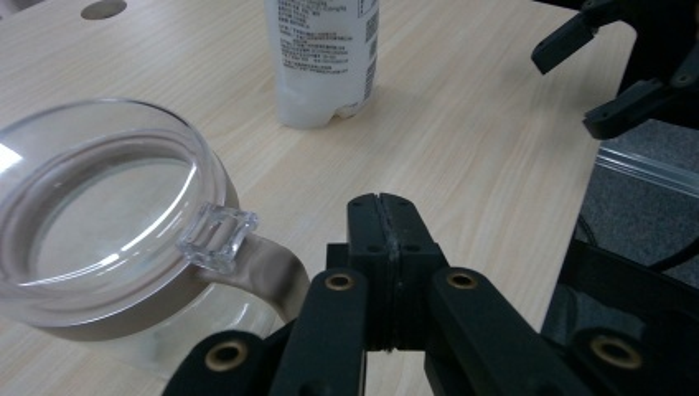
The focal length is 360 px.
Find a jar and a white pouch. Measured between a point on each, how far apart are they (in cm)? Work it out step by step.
Jar: pixel (159, 278), depth ≈ 11.2 cm
White pouch: pixel (323, 30), depth ≈ 20.8 cm
Gap in the image plane ≈ 13.1 cm
Depth gap = 20.8 - 11.2 = 9.6 cm
Straight-line distance = √(gap in the image plane² + depth gap²) = √(13.1² + 9.6²) = 16.2 cm
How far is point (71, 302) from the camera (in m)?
0.11
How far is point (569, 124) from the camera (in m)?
0.27
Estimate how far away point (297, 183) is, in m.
0.25
